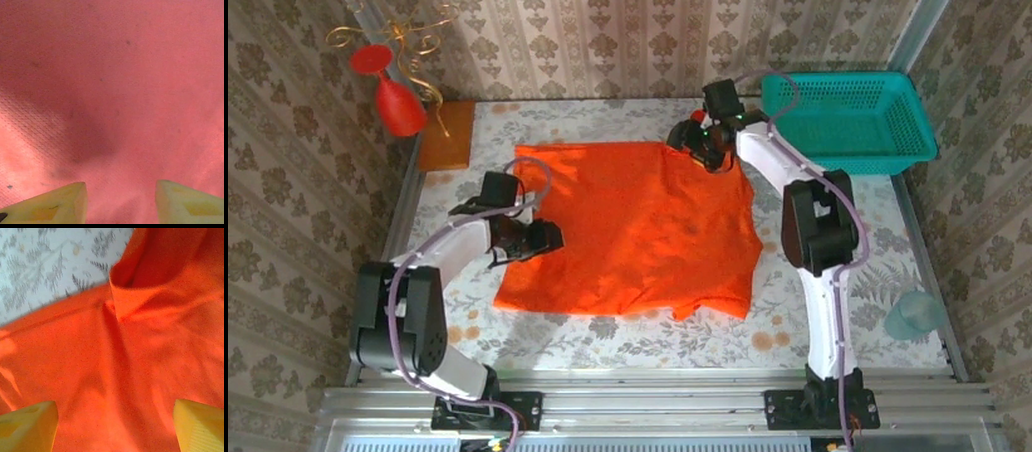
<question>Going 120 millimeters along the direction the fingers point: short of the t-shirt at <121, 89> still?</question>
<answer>no</answer>
